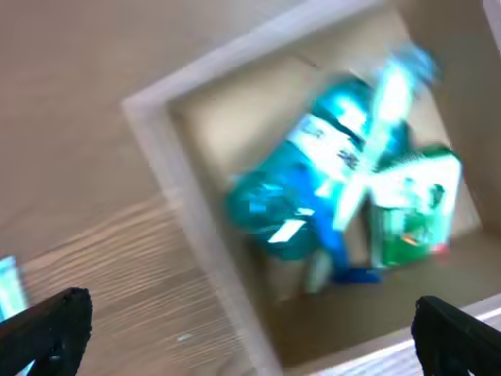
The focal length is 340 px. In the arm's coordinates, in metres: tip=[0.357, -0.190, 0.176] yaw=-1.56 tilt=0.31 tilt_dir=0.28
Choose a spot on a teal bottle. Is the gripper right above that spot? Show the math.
Teal bottle: pixel (297, 182)
Where the gripper would land: (267, 202)
Offset right in the picture ≈ 0.021 m
Offset up in the picture ≈ 0.015 m
Picture right, in the arm's axes = (cos(yaw), sin(yaw)) = (cos(-1.56), sin(-1.56)) = (0.011, -1.000)
Picture up, in the arm's axes = (-sin(yaw), cos(yaw)) = (1.000, 0.011)
Move = offset right * picture right + offset up * picture up = 0.021 * (0.011, -1.000) + 0.015 * (1.000, 0.011) = (0.015, -0.021) m
New position = tip + move = (0.357, -0.190) + (0.015, -0.021) = (0.372, -0.211) m
Length of the move = sqrt(0.015^2 + (-0.021)^2) = 0.026 m
Lined up (within 0.02 m)? 0.026 >= 0.02, so no
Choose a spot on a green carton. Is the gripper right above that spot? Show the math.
Green carton: pixel (416, 209)
Where the gripper would land: (267, 202)
Offset right in the picture ≈ 0.101 m
Offset up in the picture ≈ 0.000 m
Picture right, in the arm's axes = (cos(yaw), sin(yaw)) = (cos(-1.56), sin(-1.56)) = (0.011, -1.000)
Picture up, in the arm's axes = (-sin(yaw), cos(yaw)) = (1.000, 0.011)
Move = offset right * picture right + offset up * picture up = 0.101 * (0.011, -1.000) + 0.000 * (1.000, 0.011) = (0.001, -0.101) m
New position = tip + move = (0.357, -0.190) + (0.001, -0.101) = (0.358, -0.291) m
Length of the move = sqrt(0.001^2 + (-0.101)^2) = 0.101 m
Lined up (within 0.02 m)? 0.101 >= 0.02, so no
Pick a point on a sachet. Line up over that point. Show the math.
Sachet: pixel (1, 288)
Where the gripper would land: (267, 202)
Offset right in the picture ≈ -0.255 m
Offset up in the picture ≈ -0.099 m
Picture right, in the arm's axes = (cos(yaw), sin(yaw)) = (cos(-1.56), sin(-1.56)) = (0.011, -1.000)
Picture up, in the arm's axes = (-sin(yaw), cos(yaw)) = (1.000, 0.011)
Move = offset right * picture right + offset up * picture up = -0.255 * (0.011, -1.000) + (-0.099) * (1.000, 0.011) = (-0.102, 0.254) m
New position = tip + move = (0.357, -0.190) + (-0.102, 0.254) = (0.255, 0.064) m
Length of the move = sqrt((-0.102)^2 + 0.254^2) = 0.274 m
Lined up before the move (within 0.02 m)? 0.274 >= 0.02, so no
